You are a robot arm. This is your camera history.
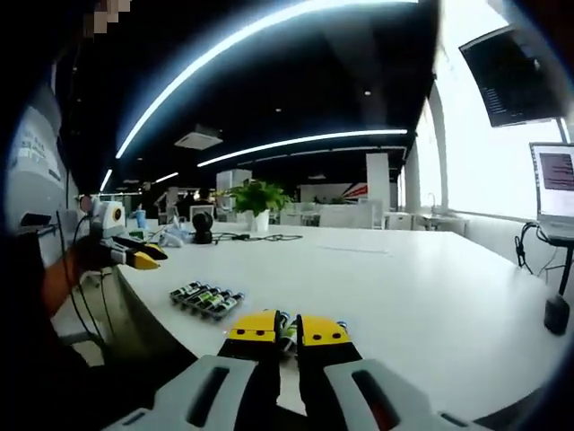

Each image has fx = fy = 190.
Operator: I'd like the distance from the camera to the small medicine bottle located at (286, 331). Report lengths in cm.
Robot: approximately 18.8 cm
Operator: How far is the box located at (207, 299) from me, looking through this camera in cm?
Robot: approximately 24.8 cm
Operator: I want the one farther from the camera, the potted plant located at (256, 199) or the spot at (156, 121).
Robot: the spot at (156, 121)
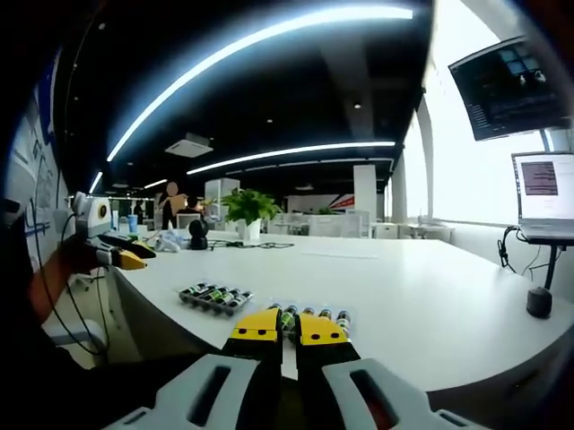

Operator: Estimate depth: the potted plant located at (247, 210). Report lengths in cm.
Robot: approximately 110.1 cm
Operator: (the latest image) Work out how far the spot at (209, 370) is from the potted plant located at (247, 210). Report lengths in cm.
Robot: approximately 109.0 cm
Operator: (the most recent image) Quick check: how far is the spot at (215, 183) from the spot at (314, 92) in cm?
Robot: approximately 444.2 cm
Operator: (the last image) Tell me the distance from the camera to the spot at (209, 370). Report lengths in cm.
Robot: approximately 4.8 cm
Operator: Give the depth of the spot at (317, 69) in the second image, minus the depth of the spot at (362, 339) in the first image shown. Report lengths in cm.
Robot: 178.6 cm
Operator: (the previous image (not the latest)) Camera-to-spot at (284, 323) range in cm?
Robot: approximately 21.1 cm
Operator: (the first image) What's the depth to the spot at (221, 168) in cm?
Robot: approximately 597.2 cm
